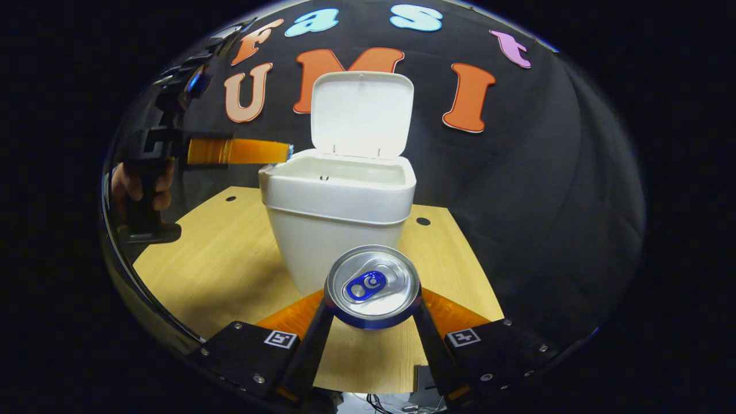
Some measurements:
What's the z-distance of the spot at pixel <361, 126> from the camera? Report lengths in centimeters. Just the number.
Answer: 31.8
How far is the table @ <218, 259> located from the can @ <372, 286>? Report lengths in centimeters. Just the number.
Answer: 50.9
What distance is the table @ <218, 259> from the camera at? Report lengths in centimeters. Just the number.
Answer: 37.1
